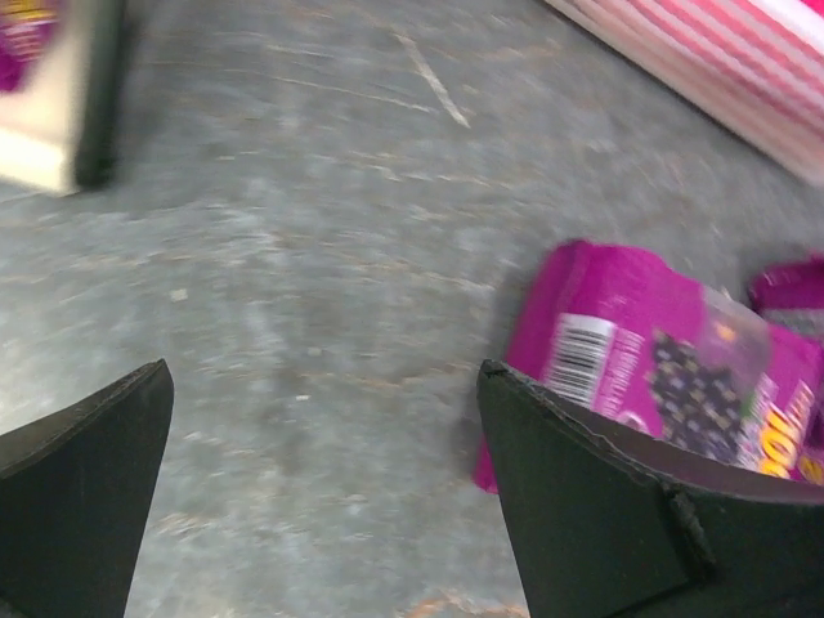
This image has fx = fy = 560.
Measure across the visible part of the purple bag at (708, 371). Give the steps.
Actual span ≈ 15.8 cm
Edge pixels: (532, 289), (810, 419)
Span in the image = √((810 − 532)² + (419 − 289)²) = 307 px
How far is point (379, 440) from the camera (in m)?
0.286
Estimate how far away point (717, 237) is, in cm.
35.0
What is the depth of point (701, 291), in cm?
26.0
